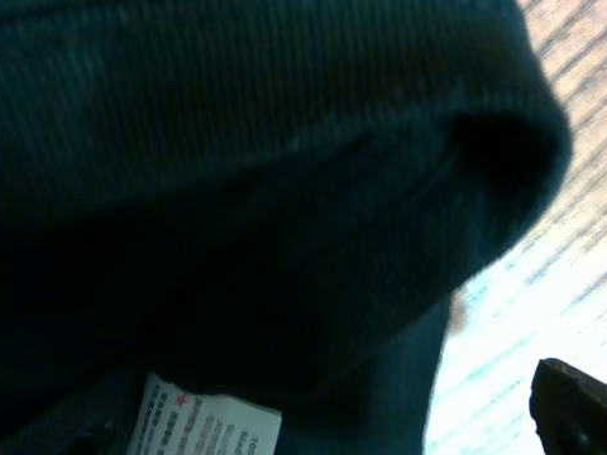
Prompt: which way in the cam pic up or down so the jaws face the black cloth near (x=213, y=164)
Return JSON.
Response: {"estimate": "up"}

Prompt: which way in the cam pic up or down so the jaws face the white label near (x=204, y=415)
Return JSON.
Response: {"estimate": "down"}

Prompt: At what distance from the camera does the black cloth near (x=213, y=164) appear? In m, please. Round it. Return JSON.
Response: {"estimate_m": 0.09}

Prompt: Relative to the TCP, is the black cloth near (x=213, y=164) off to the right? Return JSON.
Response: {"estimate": false}

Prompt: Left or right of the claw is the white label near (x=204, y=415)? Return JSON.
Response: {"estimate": "left"}

